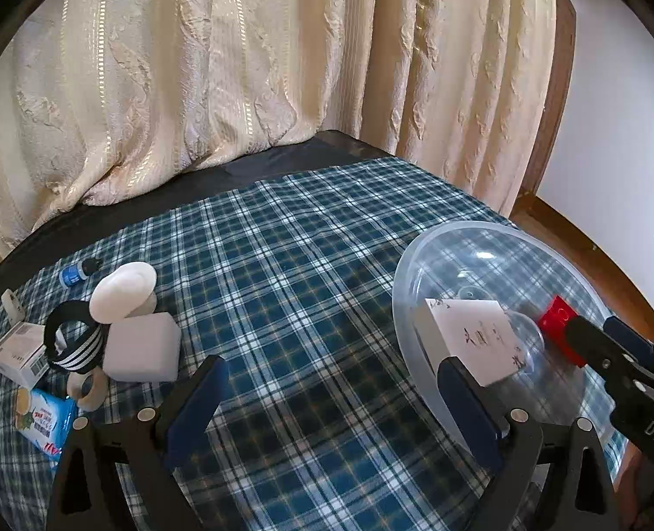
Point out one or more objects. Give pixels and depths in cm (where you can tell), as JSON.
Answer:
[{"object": "blue packet", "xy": [43, 416]}, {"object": "small carton", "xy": [19, 355]}, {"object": "small blue bottle", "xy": [73, 274]}, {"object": "white block", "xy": [141, 348], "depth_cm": 12.8}, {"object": "tape ring", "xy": [91, 389]}, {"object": "striped band", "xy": [76, 342]}]

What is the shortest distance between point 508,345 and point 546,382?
60 millimetres

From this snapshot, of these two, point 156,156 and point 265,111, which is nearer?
point 156,156

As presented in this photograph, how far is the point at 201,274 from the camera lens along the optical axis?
208 millimetres

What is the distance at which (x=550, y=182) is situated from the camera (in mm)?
1595

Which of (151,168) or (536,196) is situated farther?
(536,196)

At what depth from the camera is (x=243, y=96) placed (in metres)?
0.352

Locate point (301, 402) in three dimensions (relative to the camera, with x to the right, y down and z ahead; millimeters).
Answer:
(-15, 77, 137)

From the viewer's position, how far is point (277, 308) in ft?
0.608

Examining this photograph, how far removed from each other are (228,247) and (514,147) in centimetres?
116.2

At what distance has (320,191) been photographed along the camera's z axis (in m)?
0.313

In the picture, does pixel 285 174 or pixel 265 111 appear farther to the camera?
pixel 265 111

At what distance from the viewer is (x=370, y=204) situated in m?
0.292

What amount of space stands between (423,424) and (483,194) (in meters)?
1.113

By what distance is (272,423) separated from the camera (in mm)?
127

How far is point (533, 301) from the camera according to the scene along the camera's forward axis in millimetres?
197

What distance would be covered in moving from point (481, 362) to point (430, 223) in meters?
0.181

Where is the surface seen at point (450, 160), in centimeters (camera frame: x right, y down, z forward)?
(41.1, -35.9, 78.8)
